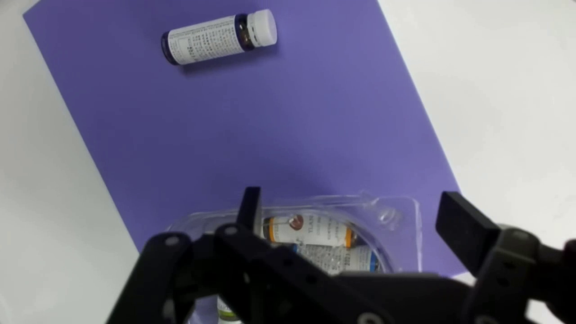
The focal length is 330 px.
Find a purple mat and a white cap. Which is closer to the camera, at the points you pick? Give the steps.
Purple mat: at (224, 126), depth: about 25.6 cm
White cap: at (264, 28), depth: about 21.4 cm
Compare the depths: 21.4 < 25.6
Closer: white cap
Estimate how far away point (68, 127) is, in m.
0.29
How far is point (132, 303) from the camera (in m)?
0.08
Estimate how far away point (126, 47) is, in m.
0.27
